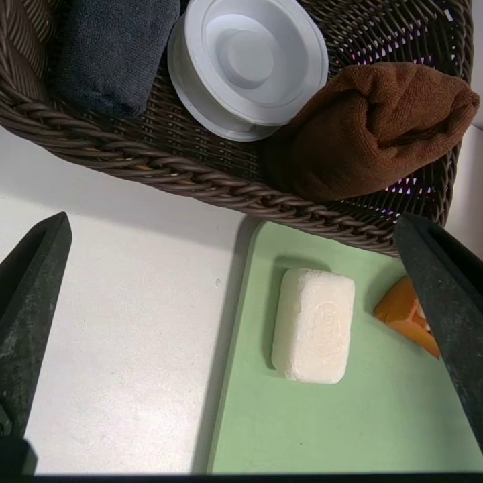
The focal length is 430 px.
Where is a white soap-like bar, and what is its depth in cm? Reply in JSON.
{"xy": [316, 292], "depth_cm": 32.8}
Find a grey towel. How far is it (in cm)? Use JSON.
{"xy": [116, 31], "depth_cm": 23.0}
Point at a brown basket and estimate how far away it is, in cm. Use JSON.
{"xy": [155, 149], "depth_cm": 20.0}
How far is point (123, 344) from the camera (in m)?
0.291
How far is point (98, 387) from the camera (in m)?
0.283
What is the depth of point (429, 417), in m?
0.416
